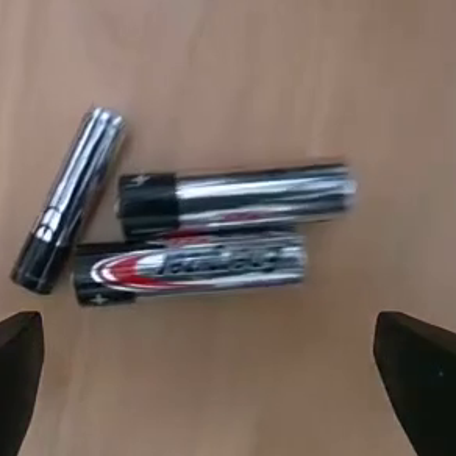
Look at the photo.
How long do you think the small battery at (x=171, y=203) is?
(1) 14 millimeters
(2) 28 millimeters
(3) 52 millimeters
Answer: 3
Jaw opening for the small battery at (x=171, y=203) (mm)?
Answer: 12 millimeters.
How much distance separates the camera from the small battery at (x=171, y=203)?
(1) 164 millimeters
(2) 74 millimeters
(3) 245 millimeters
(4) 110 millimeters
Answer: 4
